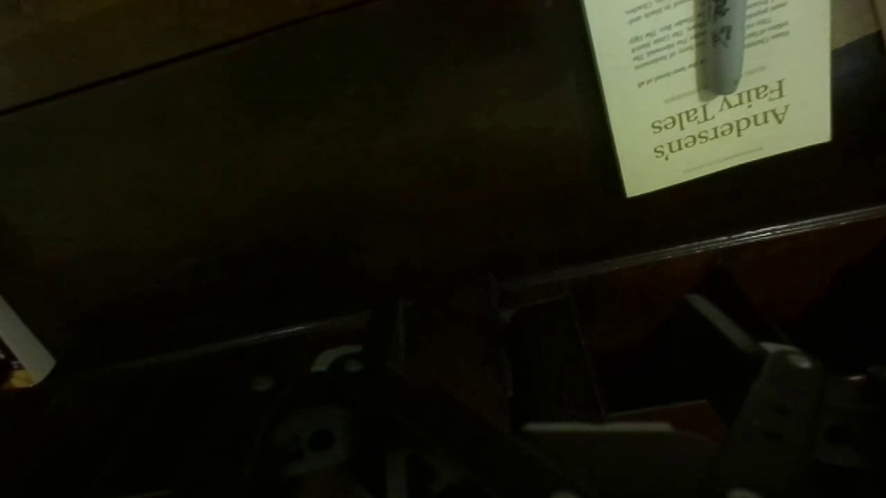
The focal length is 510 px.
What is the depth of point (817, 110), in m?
0.315
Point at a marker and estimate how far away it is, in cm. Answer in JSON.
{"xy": [722, 55], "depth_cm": 29.0}
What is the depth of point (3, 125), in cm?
36.0
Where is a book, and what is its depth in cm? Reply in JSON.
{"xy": [668, 104], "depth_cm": 32.2}
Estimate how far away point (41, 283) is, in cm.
43.2
